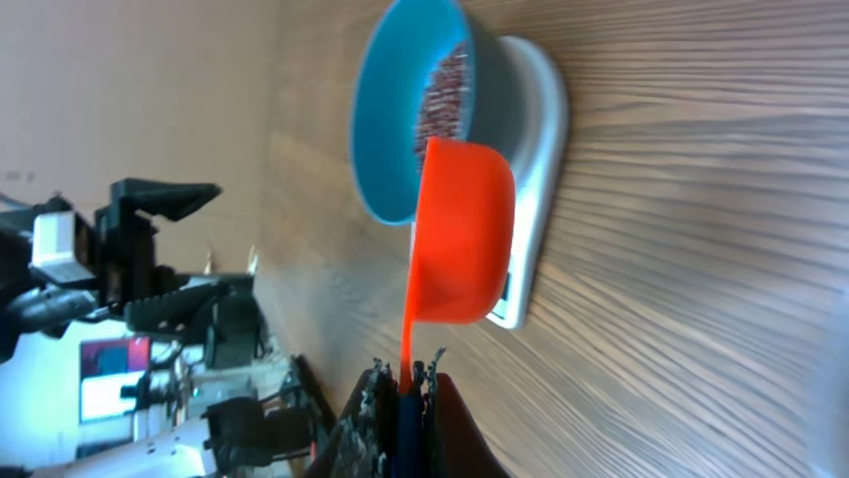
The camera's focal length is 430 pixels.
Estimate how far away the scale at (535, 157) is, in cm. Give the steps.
True size ≈ 20.9 cm
Edges: (523, 322), (535, 45)
Size in pixels = sqrt((535 - 523)^2 + (322 - 45)^2) = 277 px
Distance from the camera = focal length * true size / size in pixels = 430 * 20.9 / 277 = 32.4 cm
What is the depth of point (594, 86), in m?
0.29
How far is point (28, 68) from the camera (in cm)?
75.8
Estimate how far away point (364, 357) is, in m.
0.58
